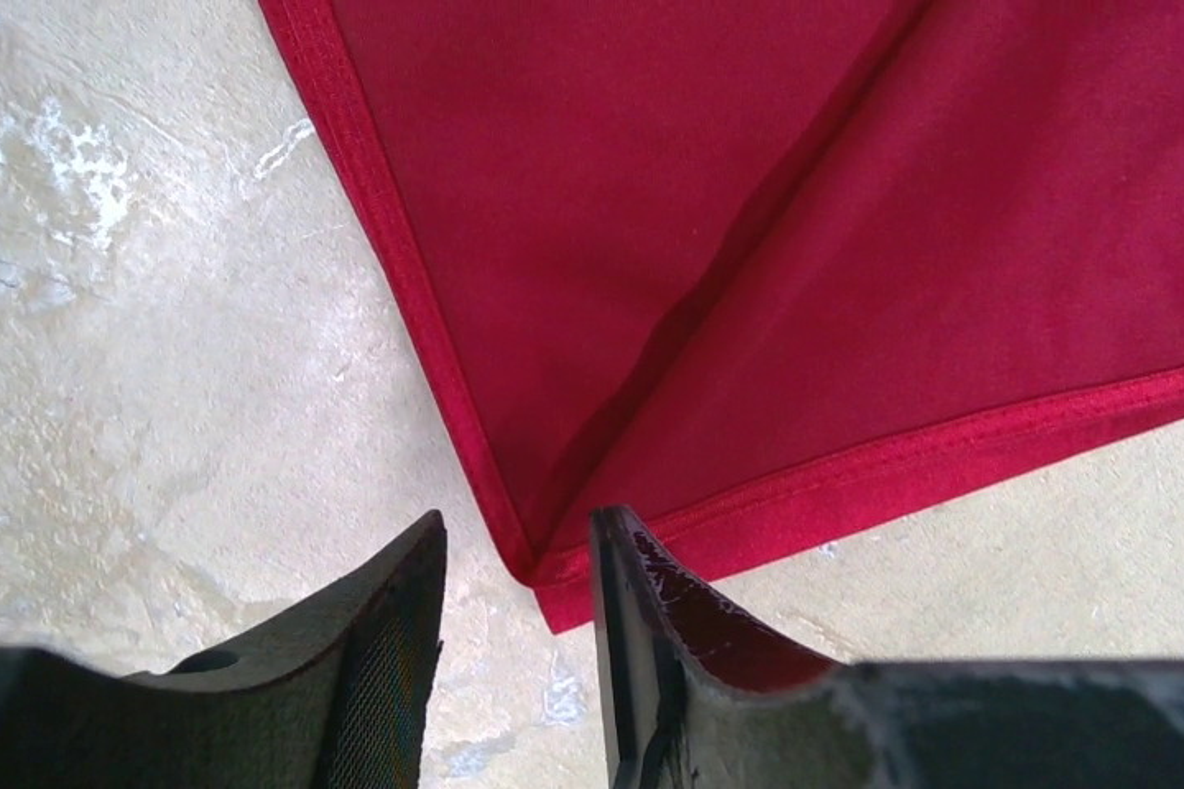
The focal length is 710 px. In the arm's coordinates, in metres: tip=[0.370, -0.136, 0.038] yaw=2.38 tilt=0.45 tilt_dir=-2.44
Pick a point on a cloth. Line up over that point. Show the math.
Cloth: at (814, 247)
Spot straight below the gripper: (528, 467)
Gap right in the picture ≈ 0.063 m
Gap up in the picture ≈ 0.052 m
Picture right, in the arm's axes = (cos(yaw), sin(yaw)) = (cos(2.38), sin(2.38)) = (-0.724, 0.690)
Picture up, in the arm's axes = (-sin(yaw), cos(yaw)) = (-0.690, -0.724)
Move = gap right · picture right + gap up · picture up = 0.063 · (-0.724, 0.690) + 0.052 · (-0.690, -0.724) = (-0.081, 0.006) m
Target = tip + move = (0.370, -0.136) + (-0.081, 0.006) = (0.289, -0.130) m
Distance to move = √((-0.081)² + 0.006²) = 0.081 m
Already lined up (within 0.02 m)? 0.081 ≥ 0.02, so no
